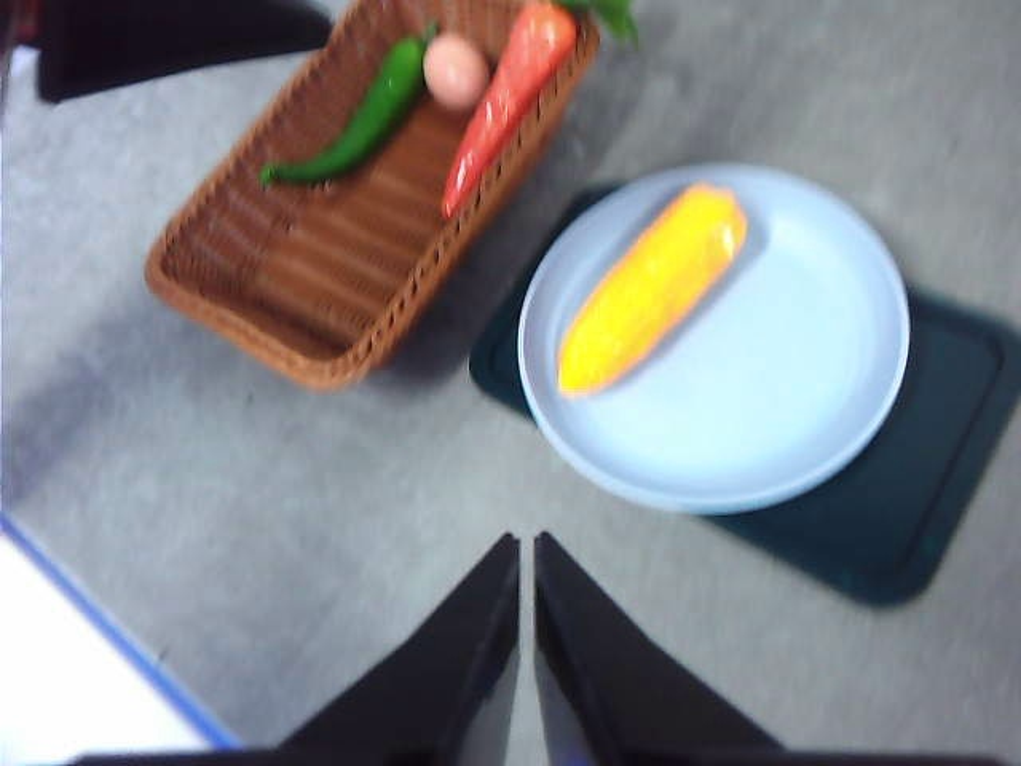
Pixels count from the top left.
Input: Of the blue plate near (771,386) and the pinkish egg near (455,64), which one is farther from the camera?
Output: The pinkish egg.
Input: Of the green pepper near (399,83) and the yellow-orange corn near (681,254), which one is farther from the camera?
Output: The green pepper.
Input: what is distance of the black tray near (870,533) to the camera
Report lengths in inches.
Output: The black tray near (870,533) sits about 13.6 in away.
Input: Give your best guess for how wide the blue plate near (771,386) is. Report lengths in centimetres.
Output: Around 19.7 cm, I'd say.
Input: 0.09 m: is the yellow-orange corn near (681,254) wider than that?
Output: No.
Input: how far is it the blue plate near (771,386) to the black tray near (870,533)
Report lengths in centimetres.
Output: ~8.7 cm
